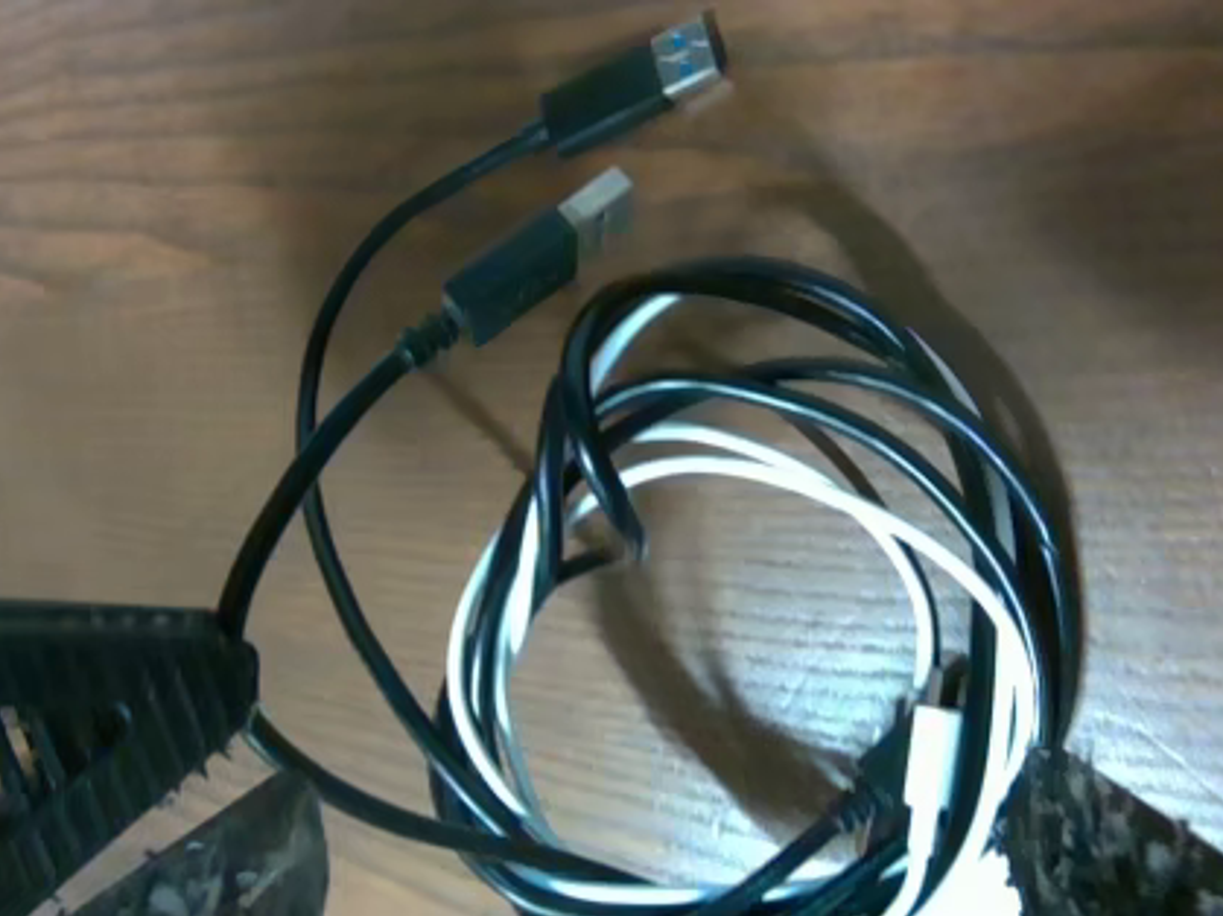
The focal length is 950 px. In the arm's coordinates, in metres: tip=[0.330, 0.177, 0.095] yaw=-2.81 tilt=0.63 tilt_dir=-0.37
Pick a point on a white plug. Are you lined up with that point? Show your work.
White plug: pixel (929, 765)
Spot straight below the gripper: (904, 682)
Offset right in the image ≈ 0.010 m
Offset up in the image ≈ -0.010 m
Image right, in the arm's axes = (cos(yaw), sin(yaw)) = (cos(-2.81), sin(-2.81)) = (-0.946, -0.326)
Image up, in the arm's axes = (-sin(yaw), cos(yaw)) = (0.326, -0.946)
Move = offset right · image right + offset up · image up = 0.010 · (-0.946, -0.326) + (-0.010) · (0.326, -0.946) = (-0.013, 0.006) m
Goal = tip + move = (0.330, 0.177) + (-0.013, 0.006) = (0.317, 0.183) m
Length of the move = √((-0.013)² + 0.006²) = 0.014 m
Lined up (within 0.02 m)? 0.014 < 0.02, so yes
